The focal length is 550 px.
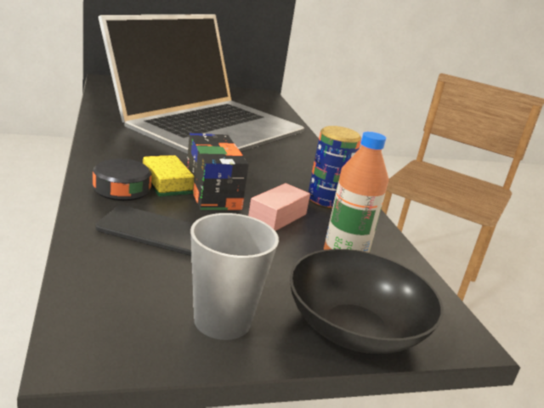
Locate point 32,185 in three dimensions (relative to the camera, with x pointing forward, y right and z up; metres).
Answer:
(2.672, -1.160, 0.089)

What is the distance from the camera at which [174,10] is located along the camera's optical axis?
54.54 inches

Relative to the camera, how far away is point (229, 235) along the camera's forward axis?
23.35 inches

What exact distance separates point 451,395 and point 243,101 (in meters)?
1.179

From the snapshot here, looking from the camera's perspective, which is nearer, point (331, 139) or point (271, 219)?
point (271, 219)

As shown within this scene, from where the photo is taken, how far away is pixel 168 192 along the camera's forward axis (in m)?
0.845

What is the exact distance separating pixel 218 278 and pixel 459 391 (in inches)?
61.58

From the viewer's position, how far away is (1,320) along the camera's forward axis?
5.895ft

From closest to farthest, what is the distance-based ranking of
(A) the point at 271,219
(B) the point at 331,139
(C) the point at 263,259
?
(C) the point at 263,259, (A) the point at 271,219, (B) the point at 331,139

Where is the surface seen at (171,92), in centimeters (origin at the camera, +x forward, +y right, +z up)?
(118.5, -21.7, 24.0)

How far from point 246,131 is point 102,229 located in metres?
0.497

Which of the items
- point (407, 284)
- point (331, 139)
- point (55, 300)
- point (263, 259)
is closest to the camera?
point (263, 259)

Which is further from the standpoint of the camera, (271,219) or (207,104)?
(207,104)

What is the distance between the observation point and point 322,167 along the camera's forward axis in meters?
0.870

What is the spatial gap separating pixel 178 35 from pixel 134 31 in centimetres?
12.0

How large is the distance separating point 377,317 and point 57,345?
0.347 meters

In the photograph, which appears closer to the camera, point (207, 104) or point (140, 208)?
point (140, 208)

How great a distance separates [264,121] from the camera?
122.5 cm

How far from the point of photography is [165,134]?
3.459 ft

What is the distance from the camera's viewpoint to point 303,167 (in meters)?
1.042

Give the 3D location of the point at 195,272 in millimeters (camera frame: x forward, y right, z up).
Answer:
(544, -75, -68)

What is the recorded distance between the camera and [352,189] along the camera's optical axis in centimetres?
70.1

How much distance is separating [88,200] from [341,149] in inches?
15.08
